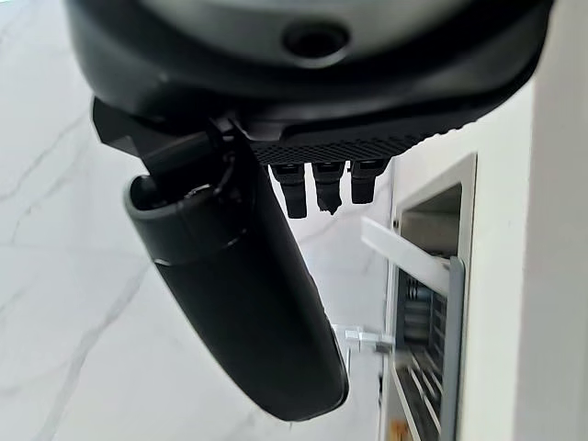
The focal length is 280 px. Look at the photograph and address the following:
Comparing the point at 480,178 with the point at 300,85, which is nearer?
the point at 300,85

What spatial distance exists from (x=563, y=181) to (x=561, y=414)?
139mm

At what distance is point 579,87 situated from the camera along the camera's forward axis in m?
0.161

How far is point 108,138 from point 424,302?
553 mm

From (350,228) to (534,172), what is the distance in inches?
20.46

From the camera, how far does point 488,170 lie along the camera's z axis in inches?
8.83

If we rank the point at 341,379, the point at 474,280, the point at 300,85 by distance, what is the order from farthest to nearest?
the point at 474,280, the point at 341,379, the point at 300,85

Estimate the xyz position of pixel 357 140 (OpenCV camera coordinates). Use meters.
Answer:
(0.017, -0.023, 0.071)

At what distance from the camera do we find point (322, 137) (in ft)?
0.217

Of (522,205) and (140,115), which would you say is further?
(522,205)

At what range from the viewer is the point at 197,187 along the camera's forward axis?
61 millimetres

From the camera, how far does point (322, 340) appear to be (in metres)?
0.080

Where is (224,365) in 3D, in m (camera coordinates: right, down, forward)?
(-0.018, 0.036, 0.074)

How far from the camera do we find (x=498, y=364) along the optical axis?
0.646 feet

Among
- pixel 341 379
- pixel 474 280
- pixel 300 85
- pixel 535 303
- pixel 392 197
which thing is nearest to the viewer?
pixel 300 85

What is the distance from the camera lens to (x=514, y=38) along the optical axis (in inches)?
1.78

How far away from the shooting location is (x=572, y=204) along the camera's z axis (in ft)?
0.531

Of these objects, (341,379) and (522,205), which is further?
(522,205)

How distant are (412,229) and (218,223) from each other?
1.732 feet

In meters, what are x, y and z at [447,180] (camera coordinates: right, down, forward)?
(0.174, -0.055, 0.310)

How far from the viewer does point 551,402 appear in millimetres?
162

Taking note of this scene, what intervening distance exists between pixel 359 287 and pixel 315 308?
2.076 feet

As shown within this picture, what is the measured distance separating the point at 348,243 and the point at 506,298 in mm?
500
